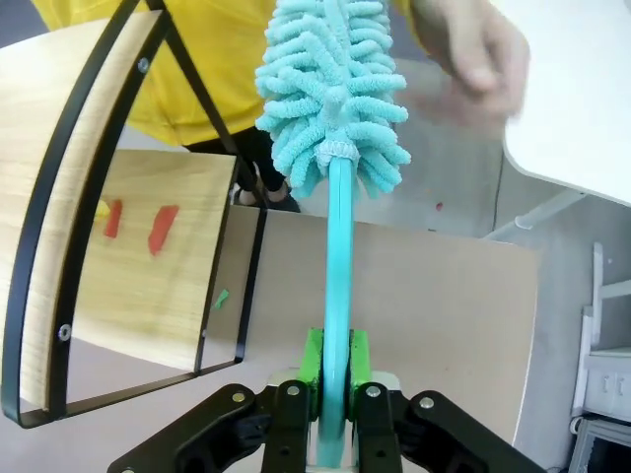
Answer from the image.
distance from camera to point (406, 371)?
1. 22.8 cm 2. 128.5 cm 3. 72.3 cm 4. 40.6 cm
4

Give me the depth of point (551, 254).
1. 113.7 cm 2. 217.0 cm 3. 59.6 cm
1

what depth is point (465, 457) at
1. 3.0 cm 2. 1.9 cm 3. 8.2 cm 4. 5.0 cm
3

Could you estimate how far point (150, 174) is from the camera?
1. 34.4 cm 2. 16.8 cm
1

what is distance between point (458, 160) and point (465, 457)
1. 72.8 cm 2. 130.9 cm
2

Depth to point (458, 160), please.
1. 122.4 cm 2. 71.1 cm
1

How far does point (576, 243) sit from point (454, 278)?
1. 190.6 cm 2. 111.0 cm 3. 327.3 cm 4. 64.6 cm
2

